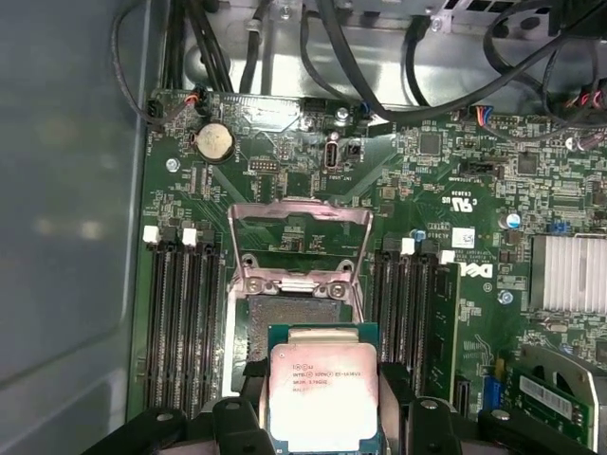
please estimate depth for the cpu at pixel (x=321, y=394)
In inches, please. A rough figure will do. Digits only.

6

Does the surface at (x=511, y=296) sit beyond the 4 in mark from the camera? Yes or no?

Yes

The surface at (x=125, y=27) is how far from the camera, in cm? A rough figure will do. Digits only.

18

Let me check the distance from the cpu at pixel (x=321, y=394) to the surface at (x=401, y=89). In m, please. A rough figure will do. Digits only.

0.18

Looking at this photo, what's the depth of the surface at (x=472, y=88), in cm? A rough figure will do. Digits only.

23

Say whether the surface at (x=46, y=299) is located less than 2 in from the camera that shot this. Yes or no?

No

